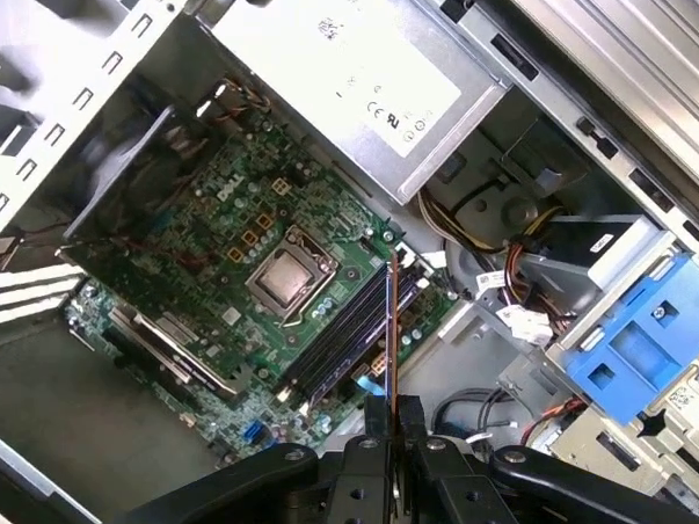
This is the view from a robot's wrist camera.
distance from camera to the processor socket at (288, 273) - 37.7 centimetres
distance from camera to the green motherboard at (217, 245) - 38.1 centimetres
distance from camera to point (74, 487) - 27.7 centimetres
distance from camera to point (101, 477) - 29.7 centimetres
